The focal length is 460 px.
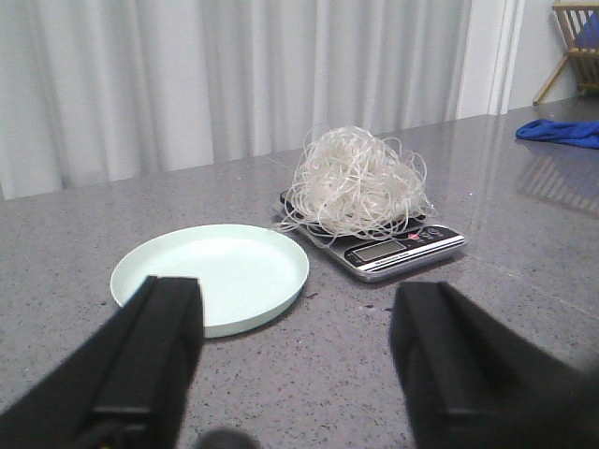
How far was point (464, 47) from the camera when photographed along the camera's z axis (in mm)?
1118

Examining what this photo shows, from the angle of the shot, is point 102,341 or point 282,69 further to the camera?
point 282,69

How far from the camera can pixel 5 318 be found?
405 millimetres

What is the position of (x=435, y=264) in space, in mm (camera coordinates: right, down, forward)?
(143, 64, 488)

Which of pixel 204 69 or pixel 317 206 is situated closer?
pixel 317 206

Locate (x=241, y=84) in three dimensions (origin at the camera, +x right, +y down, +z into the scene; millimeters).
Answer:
(-108, -217, 838)

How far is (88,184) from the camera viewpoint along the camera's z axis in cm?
74.2

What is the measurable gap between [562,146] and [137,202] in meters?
0.804

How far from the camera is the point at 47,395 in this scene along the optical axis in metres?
0.073

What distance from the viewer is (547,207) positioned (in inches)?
24.76

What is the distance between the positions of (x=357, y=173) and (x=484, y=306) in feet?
0.595

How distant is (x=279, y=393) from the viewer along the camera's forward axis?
321mm

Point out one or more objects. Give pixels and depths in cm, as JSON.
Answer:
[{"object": "crumpled blue cloth", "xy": [560, 133], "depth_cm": 95.7}]

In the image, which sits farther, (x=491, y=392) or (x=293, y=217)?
(x=293, y=217)

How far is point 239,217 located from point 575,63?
1.265 metres

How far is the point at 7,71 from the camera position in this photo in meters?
0.620

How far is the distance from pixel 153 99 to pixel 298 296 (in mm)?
493

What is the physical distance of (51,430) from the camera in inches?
2.61
